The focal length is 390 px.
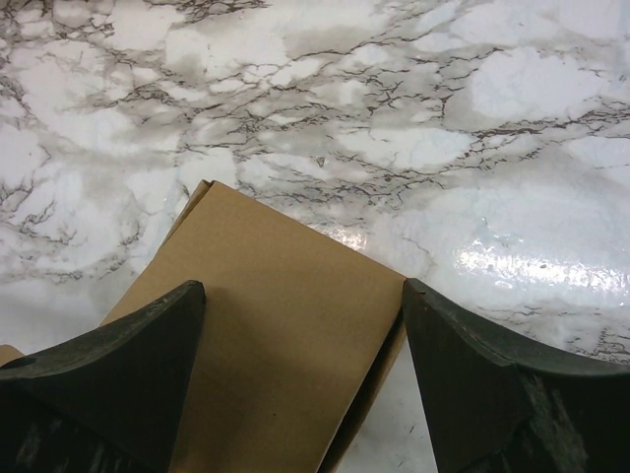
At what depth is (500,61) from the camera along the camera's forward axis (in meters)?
0.21

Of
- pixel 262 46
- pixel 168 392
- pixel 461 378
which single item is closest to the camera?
pixel 461 378

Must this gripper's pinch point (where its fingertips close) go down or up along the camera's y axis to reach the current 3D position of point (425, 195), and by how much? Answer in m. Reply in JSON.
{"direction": "up", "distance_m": 0.044}

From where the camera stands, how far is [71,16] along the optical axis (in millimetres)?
299

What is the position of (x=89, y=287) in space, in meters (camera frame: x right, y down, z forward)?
(-0.156, 0.033, 0.261)

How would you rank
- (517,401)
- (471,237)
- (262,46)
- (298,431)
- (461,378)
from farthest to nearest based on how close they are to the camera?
(262,46) → (471,237) → (298,431) → (461,378) → (517,401)

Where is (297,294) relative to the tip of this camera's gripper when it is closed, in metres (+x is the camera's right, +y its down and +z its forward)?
(-0.002, 0.003, 0.008)

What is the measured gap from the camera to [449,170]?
0.21 metres

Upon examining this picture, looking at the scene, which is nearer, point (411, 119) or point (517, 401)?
point (517, 401)

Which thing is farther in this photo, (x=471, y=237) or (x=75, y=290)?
(x=75, y=290)

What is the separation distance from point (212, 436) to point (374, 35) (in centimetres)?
23.0

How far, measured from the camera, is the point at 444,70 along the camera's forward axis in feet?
0.73

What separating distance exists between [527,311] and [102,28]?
1.138ft

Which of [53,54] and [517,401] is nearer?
[517,401]

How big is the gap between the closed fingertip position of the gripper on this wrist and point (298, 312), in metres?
0.01

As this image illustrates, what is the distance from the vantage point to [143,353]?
98mm

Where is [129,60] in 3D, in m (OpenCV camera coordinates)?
(-0.137, -0.130, 0.279)

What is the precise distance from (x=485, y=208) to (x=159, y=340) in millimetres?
173

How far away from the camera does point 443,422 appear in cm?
10.5

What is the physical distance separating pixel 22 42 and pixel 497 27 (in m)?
0.35

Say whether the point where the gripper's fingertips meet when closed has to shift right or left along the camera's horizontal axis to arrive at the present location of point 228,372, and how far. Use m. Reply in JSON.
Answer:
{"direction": "left", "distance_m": 0.028}

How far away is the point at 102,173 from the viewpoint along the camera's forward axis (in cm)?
27.1

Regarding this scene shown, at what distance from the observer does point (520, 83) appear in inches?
8.31

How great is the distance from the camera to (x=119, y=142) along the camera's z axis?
27.1 cm

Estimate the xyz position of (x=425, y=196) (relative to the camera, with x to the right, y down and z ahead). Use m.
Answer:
(0.060, -0.023, 0.215)

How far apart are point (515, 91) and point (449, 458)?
192mm

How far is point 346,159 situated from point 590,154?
0.419 ft
